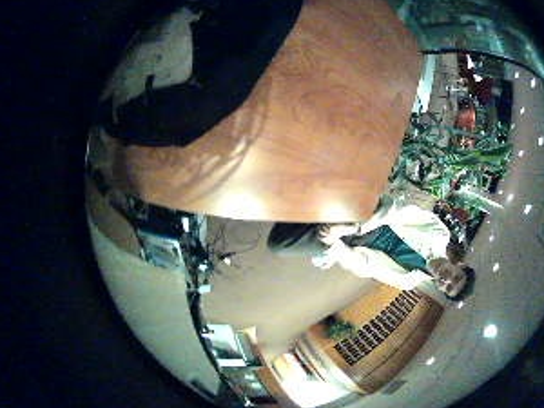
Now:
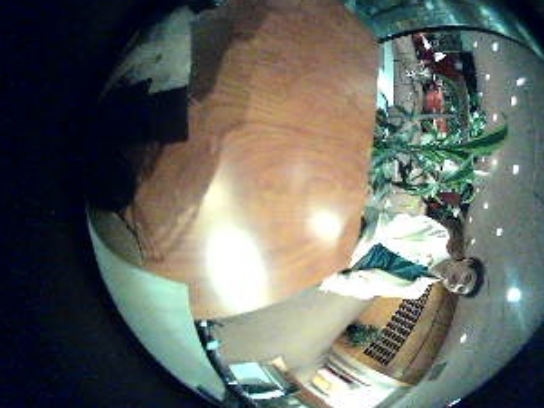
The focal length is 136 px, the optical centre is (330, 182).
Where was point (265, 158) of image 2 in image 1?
[348, 111]
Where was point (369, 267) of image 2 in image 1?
[373, 246]
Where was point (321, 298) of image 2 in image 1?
[314, 279]
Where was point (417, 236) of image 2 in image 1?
[423, 228]
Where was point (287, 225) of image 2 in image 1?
[346, 159]
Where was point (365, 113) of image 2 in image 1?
[405, 107]
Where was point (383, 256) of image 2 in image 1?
[389, 239]
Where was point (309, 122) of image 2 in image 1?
[373, 100]
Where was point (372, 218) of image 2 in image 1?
[387, 202]
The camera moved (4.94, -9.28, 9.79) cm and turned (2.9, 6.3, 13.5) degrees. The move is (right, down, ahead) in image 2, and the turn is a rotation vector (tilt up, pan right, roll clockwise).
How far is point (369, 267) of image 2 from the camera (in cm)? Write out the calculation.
Match in image 1: (373, 246)
Lens distortion: too large to triangulate
Depth by eye: about 60.1 cm
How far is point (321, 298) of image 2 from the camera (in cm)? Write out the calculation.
Match in image 1: (314, 279)
Lens distortion: too large to triangulate
Depth by eye: about 154.9 cm
